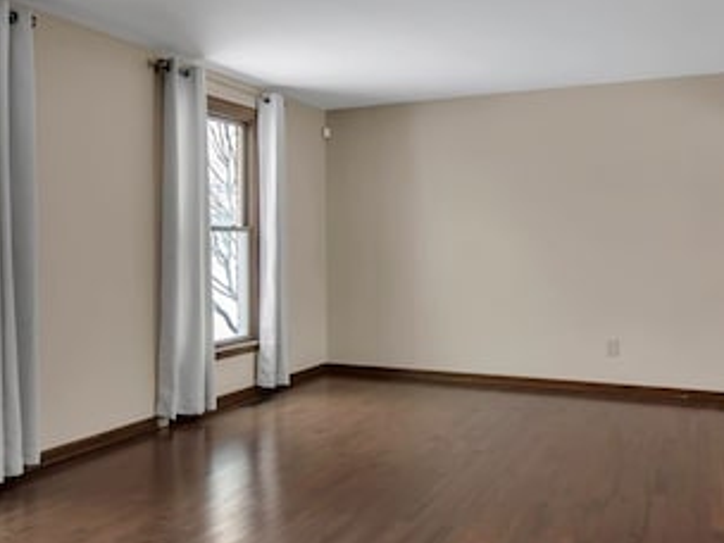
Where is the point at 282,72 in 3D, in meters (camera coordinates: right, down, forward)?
(-0.58, -1.46, 5.45)

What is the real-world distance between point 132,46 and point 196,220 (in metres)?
1.16

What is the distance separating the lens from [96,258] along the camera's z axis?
4427mm

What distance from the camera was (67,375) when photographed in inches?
167

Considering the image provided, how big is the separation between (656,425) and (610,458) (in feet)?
3.05

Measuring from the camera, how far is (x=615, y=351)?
5.84 metres

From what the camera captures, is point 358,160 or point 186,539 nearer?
point 186,539

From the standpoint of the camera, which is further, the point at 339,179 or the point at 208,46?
the point at 339,179

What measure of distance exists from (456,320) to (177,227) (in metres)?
2.68

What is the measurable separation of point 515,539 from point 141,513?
1.66 metres

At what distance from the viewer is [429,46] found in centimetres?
469

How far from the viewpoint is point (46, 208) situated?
4109mm

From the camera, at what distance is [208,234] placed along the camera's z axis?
506 cm

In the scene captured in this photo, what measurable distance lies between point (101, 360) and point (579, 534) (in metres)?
2.90

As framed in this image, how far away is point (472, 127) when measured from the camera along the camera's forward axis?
632 cm

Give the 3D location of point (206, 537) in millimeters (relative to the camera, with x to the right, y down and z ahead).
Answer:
(-645, 1101, 3088)

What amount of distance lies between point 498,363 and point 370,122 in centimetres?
245

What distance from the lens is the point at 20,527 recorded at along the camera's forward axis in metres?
3.23

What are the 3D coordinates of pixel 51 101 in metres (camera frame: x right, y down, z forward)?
(-1.72, -0.94, 4.14)

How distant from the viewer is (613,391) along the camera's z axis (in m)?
5.81

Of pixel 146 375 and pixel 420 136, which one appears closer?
pixel 146 375

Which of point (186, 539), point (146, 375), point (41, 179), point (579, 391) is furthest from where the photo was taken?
point (579, 391)

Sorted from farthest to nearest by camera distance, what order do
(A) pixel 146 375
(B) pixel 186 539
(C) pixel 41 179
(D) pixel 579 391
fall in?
(D) pixel 579 391, (A) pixel 146 375, (C) pixel 41 179, (B) pixel 186 539
